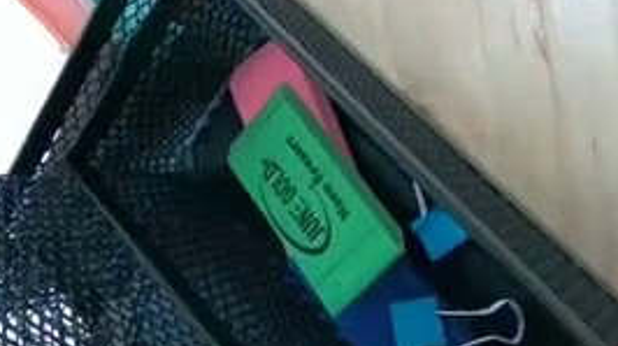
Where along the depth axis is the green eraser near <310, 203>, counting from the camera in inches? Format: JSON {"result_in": 5.7}
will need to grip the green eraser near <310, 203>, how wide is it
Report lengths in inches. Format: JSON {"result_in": 0.8}
